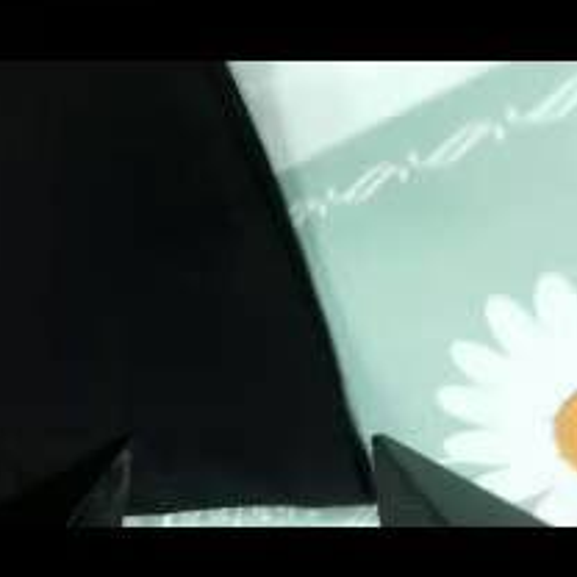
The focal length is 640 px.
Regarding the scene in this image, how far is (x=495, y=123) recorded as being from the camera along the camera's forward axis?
0.763 feet

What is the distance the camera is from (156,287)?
304mm

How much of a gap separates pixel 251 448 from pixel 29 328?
0.14 meters

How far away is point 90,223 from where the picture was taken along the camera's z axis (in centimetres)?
30.4

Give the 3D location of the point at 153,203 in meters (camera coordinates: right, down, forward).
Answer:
(-0.061, -0.039, 0.289)

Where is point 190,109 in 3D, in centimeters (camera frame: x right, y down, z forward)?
(-4.1, -7.5, 27.0)

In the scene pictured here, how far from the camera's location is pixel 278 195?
0.28 metres

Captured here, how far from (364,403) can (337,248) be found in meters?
0.07

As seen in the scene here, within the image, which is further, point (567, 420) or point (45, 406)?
point (45, 406)

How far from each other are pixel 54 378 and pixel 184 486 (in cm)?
9.5

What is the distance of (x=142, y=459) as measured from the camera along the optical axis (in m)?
0.35

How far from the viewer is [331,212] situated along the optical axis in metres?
0.27

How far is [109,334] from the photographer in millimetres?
323

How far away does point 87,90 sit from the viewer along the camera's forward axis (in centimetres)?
28.2

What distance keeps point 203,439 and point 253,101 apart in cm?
16.9

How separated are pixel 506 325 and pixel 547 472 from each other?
0.200 feet

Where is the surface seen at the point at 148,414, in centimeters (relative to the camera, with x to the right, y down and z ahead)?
(-7.5, 6.8, 33.3)

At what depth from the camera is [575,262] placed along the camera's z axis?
0.23 m

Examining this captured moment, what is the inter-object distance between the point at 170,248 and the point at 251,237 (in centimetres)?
4.0
